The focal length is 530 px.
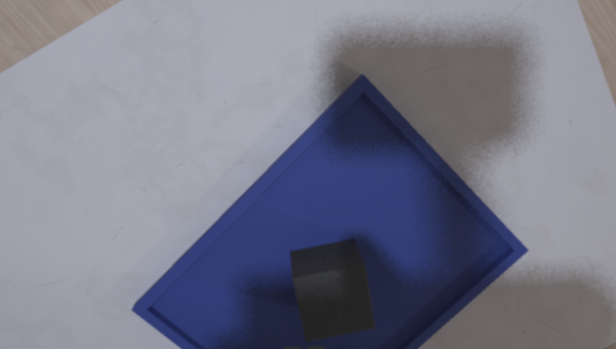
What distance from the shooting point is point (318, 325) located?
11.97 inches

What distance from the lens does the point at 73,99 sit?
0.310 metres

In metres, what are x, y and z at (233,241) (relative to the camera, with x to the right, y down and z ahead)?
(-0.047, 0.042, 0.333)

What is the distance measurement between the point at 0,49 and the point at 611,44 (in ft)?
1.163

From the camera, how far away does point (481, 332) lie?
363 mm

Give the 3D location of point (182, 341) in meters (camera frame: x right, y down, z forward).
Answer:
(-0.081, 0.108, 0.339)

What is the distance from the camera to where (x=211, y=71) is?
0.311 meters

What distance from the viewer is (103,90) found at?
31.0 centimetres

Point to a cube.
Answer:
(331,289)

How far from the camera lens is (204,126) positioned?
318 millimetres

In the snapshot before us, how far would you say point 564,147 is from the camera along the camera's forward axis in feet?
1.098

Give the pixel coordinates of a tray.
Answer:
(322, 202)

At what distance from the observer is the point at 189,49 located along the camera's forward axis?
0.307m

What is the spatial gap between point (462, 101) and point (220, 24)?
15.0 centimetres

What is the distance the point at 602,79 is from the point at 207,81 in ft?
0.784
